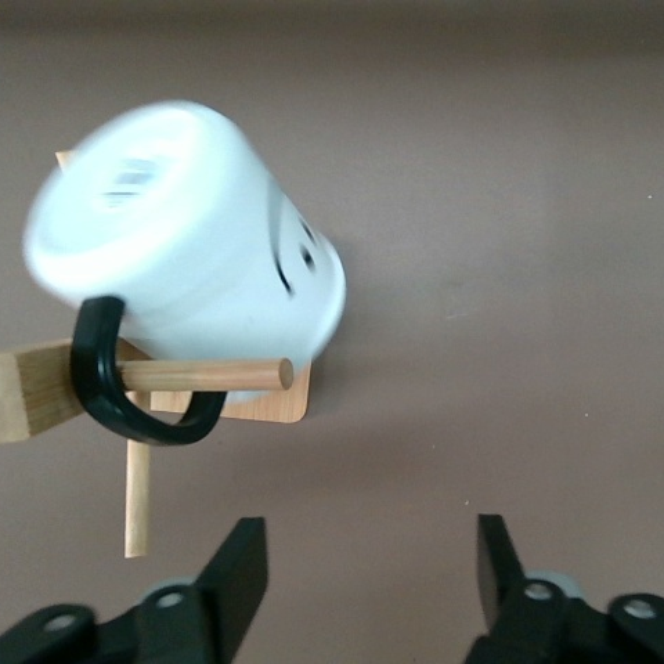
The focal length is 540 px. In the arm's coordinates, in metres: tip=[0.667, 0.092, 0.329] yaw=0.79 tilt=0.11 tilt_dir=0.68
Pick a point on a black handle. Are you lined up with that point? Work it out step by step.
Black handle: pixel (100, 388)
Going straight down, the gripper lands at: (357, 370)
Error right in the image ≈ -0.084 m
Error up in the image ≈ 0.048 m, ignoring height (the point only appears below the landing spot because of the viewpoint)
Image right, in the arm's axes = (cos(yaw), sin(yaw)) = (cos(0.79), sin(0.79)) = (0.704, 0.710)
Image up, in the arm's axes = (-sin(yaw), cos(yaw)) = (-0.710, 0.704)
Move = error right × image right + error up × image up = -0.084 × (0.704, 0.710) + 0.048 × (-0.710, 0.704) = (-0.093, -0.026) m
Goal = tip + move = (0.667, 0.092) + (-0.093, -0.026) = (0.574, 0.066) m
Distance to move = √((-0.093)² + (-0.026)²) = 0.097 m
Lined up (within 0.02 m)? 0.097 ≥ 0.02, so no
